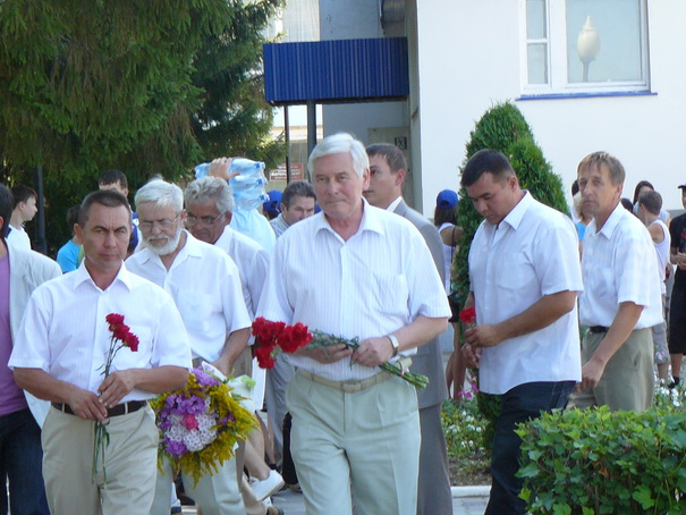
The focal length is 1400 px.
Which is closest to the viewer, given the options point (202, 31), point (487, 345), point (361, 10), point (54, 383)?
point (54, 383)

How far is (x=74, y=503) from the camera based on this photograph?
5.53 metres

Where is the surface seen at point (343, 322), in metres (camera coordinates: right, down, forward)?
(0.00, 0.26, 5.52)

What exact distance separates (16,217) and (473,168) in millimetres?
5316

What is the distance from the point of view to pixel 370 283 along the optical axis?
5.57 meters

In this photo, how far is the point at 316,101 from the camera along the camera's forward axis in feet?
75.2

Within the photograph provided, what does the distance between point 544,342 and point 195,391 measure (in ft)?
5.69

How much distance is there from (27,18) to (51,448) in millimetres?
9868

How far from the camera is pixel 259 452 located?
7435 mm

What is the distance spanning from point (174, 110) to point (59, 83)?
26.3 feet

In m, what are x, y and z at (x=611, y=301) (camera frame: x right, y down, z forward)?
(1.36, 0.22, 7.13)

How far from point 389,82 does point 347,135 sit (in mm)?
17687

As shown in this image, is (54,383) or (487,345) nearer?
(54,383)

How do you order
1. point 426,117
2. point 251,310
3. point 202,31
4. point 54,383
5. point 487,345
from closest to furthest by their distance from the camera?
point 54,383, point 487,345, point 251,310, point 202,31, point 426,117

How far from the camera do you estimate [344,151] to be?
18.4 ft

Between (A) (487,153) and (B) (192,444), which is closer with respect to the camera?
(B) (192,444)

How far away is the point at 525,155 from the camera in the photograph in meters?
10.4

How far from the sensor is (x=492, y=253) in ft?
21.7

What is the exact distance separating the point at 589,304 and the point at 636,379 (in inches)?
17.7

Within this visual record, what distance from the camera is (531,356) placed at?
6464 mm

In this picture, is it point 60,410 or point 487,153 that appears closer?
point 60,410

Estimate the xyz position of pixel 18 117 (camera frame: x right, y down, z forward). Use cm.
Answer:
(-388, -168, 1670)

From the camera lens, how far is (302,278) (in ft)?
18.5
